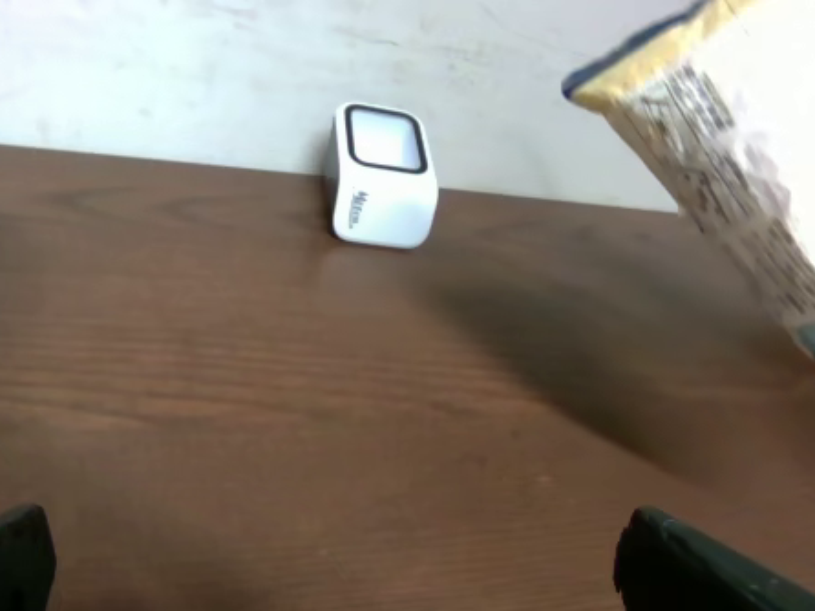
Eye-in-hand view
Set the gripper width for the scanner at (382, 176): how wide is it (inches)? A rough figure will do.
Roughly 4 inches.
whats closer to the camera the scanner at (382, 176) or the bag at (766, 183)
The bag.
